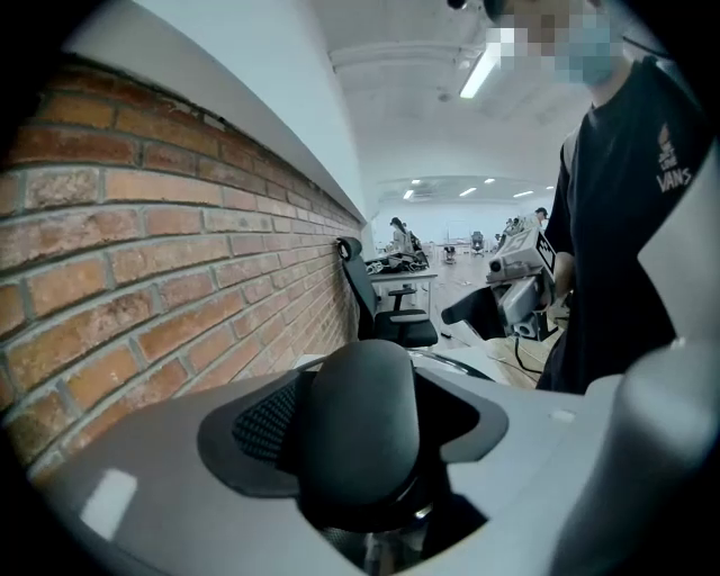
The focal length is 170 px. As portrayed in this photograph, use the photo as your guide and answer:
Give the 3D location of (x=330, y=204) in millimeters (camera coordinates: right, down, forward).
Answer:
(-194, -583, 1103)

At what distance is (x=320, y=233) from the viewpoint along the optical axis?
886mm

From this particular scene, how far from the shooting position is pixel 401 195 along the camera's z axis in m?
4.448

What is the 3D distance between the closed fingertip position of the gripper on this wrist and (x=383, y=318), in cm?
125.7

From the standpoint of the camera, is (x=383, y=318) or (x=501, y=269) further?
(x=383, y=318)

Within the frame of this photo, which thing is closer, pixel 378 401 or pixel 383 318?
pixel 378 401

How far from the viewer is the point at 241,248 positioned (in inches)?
13.86

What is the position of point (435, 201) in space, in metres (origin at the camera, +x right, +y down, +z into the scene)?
(2.249, -2.497, 4.375)

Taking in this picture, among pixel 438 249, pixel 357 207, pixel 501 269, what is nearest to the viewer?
pixel 501 269

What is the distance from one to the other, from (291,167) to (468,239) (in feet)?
17.741

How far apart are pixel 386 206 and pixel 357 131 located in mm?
2856

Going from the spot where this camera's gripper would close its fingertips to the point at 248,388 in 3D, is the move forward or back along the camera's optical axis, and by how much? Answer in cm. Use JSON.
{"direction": "back", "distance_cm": 3.8}

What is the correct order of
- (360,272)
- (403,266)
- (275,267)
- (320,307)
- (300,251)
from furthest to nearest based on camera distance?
(403,266) → (360,272) → (320,307) → (300,251) → (275,267)

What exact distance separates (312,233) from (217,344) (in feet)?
2.087

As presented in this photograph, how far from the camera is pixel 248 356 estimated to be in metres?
0.338

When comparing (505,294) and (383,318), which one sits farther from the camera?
(383,318)

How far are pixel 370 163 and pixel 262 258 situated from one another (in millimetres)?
2557

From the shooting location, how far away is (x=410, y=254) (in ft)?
6.121

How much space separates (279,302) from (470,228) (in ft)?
18.398

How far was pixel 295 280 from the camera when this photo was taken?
0.598 m

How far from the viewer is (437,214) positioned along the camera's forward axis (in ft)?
14.842

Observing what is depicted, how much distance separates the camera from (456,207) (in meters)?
4.290

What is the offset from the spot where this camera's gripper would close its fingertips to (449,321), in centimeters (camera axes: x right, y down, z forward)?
(12.7, -0.4, 12.2)

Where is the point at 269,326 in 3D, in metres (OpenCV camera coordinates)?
(-0.244, 0.107, 0.431)

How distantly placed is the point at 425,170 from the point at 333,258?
2.162 m

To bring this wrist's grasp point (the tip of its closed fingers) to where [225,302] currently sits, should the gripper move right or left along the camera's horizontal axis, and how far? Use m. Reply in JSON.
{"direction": "left", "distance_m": 0.282}

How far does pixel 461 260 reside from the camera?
464.0 cm
